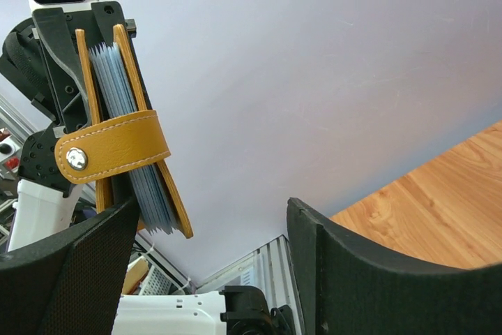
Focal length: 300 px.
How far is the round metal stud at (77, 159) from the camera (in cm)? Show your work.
Physical span ~ 1.0 cm
Endpoints: (68, 150), (85, 167)
Apparent span = sqrt((85 - 68)**2 + (167 - 150)**2) = 24 px
Distance = focal length * physical span / apparent span = 300 * 1.0 / 24 = 12.5 cm
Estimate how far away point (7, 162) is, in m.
0.66
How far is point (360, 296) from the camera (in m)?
0.07
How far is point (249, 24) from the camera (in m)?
0.57
